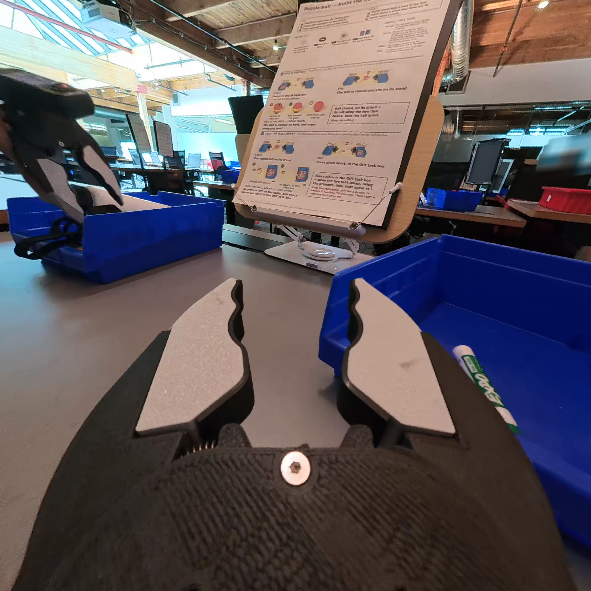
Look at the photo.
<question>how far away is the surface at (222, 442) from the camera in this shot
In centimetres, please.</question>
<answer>5.7 centimetres.</answer>
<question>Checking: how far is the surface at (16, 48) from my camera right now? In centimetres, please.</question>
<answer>398.3 centimetres.</answer>
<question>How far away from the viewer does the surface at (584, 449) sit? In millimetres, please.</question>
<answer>187 millimetres.</answer>
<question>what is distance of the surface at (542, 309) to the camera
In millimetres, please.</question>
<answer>318 millimetres.</answer>
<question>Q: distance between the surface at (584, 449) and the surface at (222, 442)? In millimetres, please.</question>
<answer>281 millimetres.</answer>
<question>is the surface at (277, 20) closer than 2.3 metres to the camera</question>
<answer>No.</answer>
